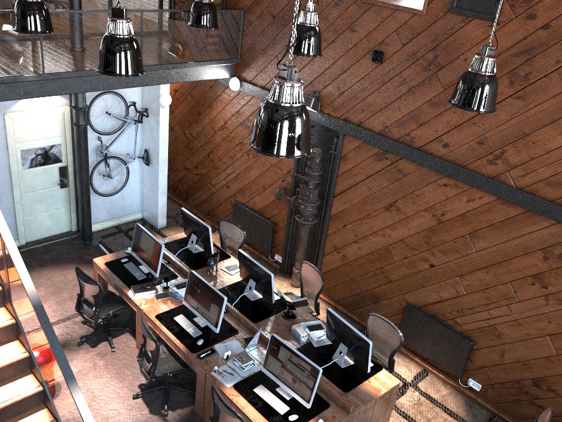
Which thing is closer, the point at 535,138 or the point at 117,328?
the point at 535,138

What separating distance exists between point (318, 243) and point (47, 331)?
4.83m

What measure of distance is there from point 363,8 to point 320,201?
2.79 meters

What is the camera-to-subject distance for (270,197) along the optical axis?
9301mm

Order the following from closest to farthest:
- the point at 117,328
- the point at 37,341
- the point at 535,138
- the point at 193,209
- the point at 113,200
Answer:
the point at 37,341 → the point at 535,138 → the point at 117,328 → the point at 113,200 → the point at 193,209

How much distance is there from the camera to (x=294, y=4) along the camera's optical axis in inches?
313

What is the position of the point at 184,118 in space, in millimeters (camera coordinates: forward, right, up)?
(10530, -1804, 1714)

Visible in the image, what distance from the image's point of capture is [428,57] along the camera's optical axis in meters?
6.66

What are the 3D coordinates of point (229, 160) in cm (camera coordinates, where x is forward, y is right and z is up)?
(986, -90, 88)

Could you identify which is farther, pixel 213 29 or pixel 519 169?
pixel 213 29

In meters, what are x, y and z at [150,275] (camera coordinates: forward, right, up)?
(7.67, -1.78, -0.88)

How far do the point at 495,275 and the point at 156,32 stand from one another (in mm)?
5471

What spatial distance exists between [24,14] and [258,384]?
4758mm

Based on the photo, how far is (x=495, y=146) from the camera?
6.32 m

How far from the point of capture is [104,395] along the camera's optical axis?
663cm

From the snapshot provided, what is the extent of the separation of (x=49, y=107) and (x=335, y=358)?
5.80m

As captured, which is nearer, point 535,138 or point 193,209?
point 535,138

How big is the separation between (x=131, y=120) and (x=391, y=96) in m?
4.50

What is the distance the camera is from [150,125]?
965 centimetres

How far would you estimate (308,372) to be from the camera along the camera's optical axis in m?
5.68

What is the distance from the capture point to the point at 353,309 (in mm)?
8533

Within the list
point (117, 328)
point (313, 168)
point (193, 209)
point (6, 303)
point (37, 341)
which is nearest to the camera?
point (37, 341)

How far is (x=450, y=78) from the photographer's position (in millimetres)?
6522
